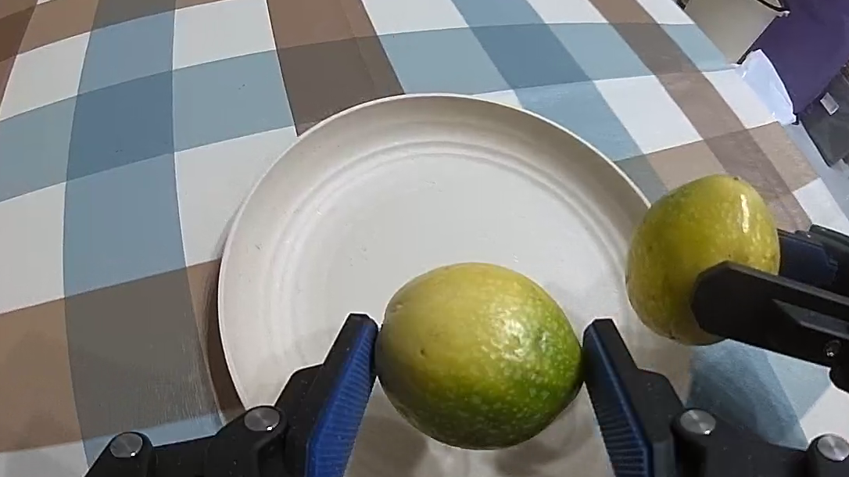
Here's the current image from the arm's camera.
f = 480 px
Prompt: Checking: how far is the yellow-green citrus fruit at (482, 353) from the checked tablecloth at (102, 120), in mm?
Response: 244

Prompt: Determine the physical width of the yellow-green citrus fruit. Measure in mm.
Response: 49

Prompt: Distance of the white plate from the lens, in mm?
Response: 216

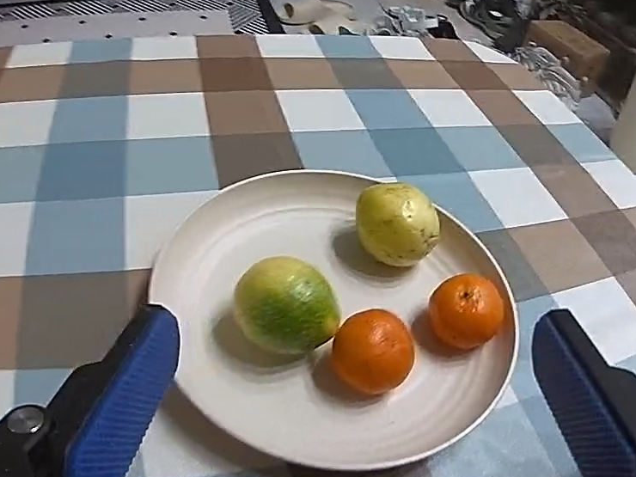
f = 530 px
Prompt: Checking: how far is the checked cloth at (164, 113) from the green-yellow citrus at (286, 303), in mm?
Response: 242

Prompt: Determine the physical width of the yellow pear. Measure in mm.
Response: 50

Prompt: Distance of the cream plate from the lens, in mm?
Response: 299

